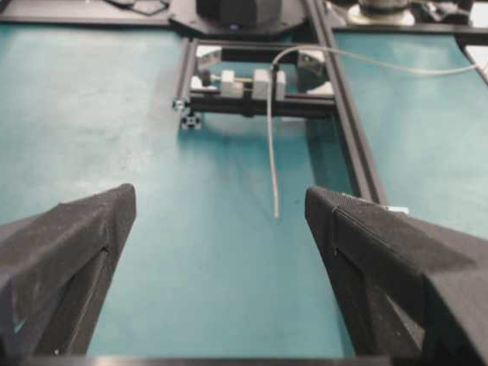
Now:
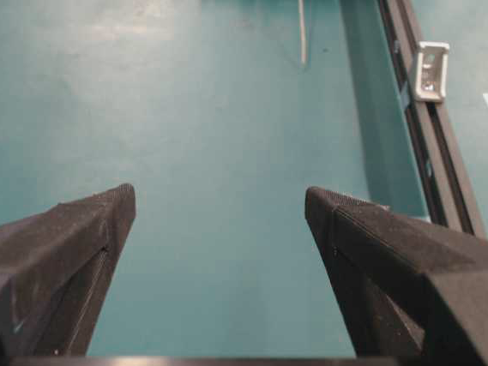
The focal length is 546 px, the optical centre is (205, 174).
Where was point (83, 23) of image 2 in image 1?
[69, 179]
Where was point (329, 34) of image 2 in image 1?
[300, 185]
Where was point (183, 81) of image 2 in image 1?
[163, 238]
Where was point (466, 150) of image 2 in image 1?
hidden
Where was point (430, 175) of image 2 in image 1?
hidden
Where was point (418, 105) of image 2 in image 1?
hidden
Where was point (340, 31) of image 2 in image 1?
[309, 181]
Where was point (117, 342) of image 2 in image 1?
out of view
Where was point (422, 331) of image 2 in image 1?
on the gripper
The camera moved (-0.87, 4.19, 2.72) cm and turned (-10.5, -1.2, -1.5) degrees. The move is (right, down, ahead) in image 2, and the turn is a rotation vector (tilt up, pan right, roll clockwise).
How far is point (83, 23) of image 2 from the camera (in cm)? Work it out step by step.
Match in image 1: (69, 179)
Lens distortion: small
Without the rotation = (69, 179) rotated by (10.5, 1.2, 1.5) degrees = (80, 75)
Disparity in y = 75 − 23 = 52 px
Pixels from centre = 75 − 174 = -99 px
Depth = (focal length × move down − pixels from centre × move ahead) / disparity = (546 × 4.19 − (-99) × 2.72) / 52 = (2287.74 − (-269.28)) / 52 = 2557.02 / 52 = 49.2 cm
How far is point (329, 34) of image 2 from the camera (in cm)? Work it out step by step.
Match in image 1: (300, 185)
Lens distortion: small
Without the rotation = (300, 185) rotated by (10.5, 1.2, 1.5) degrees = (314, 87)
Disparity in y = 87 − 34 = 53 px
Pixels from centre = 87 − 174 = -87 px
Depth = (focal length × move down − pixels from centre × move ahead) / disparity = (546 × 4.19 − (-87) × 2.72) / 53 = (2287.74 − (-236.64)) / 53 = 2524.38 / 53 = 47.6 cm
